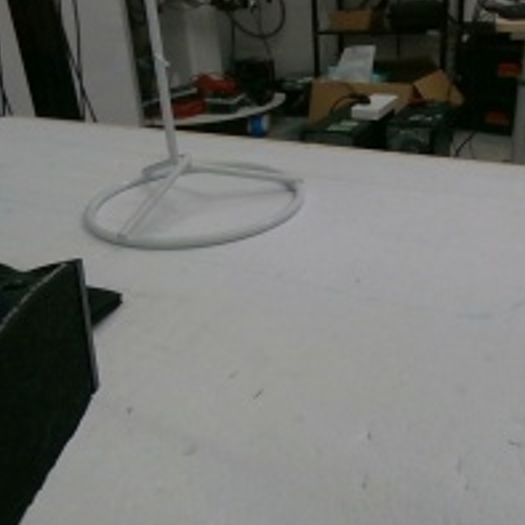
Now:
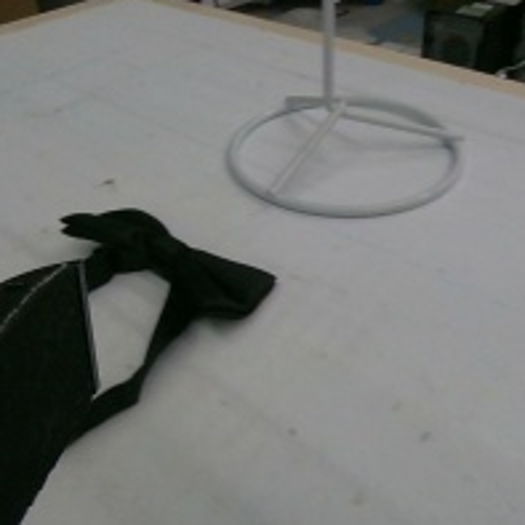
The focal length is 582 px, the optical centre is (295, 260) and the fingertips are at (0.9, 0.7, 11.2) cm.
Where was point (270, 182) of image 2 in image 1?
[120, 228]
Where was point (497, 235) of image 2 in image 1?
[332, 244]
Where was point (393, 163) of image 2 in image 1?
[239, 206]
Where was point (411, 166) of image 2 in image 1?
[256, 206]
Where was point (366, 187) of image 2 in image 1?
[213, 224]
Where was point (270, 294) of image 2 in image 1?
[117, 309]
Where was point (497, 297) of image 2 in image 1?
[330, 286]
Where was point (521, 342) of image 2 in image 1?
[351, 314]
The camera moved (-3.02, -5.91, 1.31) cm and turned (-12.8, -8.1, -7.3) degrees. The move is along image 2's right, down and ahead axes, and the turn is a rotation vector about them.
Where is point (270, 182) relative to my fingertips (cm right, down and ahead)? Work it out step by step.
Match in image 1: (120, 228)
Lens distortion: small
Corrected for the turn = (120, 228) rotated by (12.8, 8.1, 7.3) degrees = (215, 80)
Parallax in y = 80 - 182 = -102 px
Pixels from centre = 80 - 260 = -180 px
Depth = (focal length × move down - pixels from centre × move ahead) / parallax = (582 × (-5.91) - (-180) × 1.31) / (-102) = (-3439.62 - (-235.8)) / (-102) = -3203.82 / (-102) = 31.4 cm
Right of the camera = (x - centre x) × depth / focal length = (270 - 295) × 31.4 / 582 = -1.3 cm
Down from the camera = (y - centre y) × depth / focal length = (182 - 260) × 31.4 / 582 = -4.2 cm
From the fingertips = (right, down, depth) - fingertips = (-1.3, -4.2, 31.4) - (0.9, 0.7, 11.2) = (-2.2, -4.9, 20.2) cm
Is that point where the fingertips would close? no
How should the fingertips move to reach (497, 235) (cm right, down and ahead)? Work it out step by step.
Match in image 1: (332, 244)
Lens distortion: small
Corrected for the turn = (332, 244) rotated by (12.8, 8.1, 7.3) degrees = (429, 120)
Parallax in y = 120 - 235 = -115 px
Pixels from centre = 120 - 260 = -140 px
Depth = (focal length × move down - pixels from centre × move ahead) / parallax = (582 × (-5.91) - (-140) × 1.31) / (-115) = (-3439.62 - (-183.4)) / (-115) = -3256.22 / (-115) = 28.3 cm
Right of the camera = (x - centre x) × depth / focal length = (497 - 295) × 28.3 / 582 = 9.8 cm
Down from the camera = (y - centre y) × depth / focal length = (235 - 260) × 28.3 / 582 = -1.2 cm
From the fingertips = (right, down, depth) - fingertips = (9.8, -1.2, 28.3) - (0.9, 0.7, 11.2) = (8.9, -1.9, 17.1) cm
Is that point where the fingertips would close? no
